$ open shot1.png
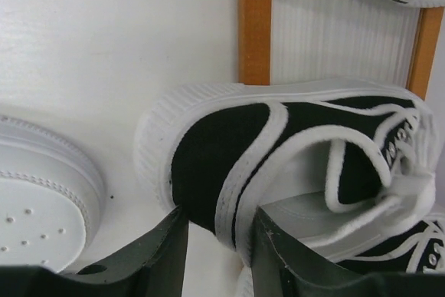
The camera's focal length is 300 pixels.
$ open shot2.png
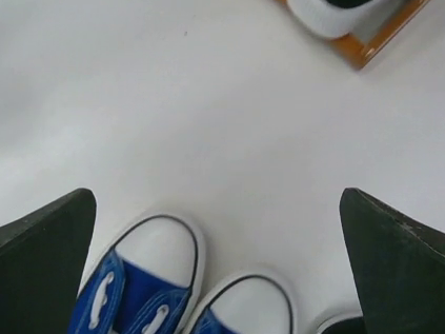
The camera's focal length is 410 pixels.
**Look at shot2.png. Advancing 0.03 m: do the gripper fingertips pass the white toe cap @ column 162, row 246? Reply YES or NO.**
NO.

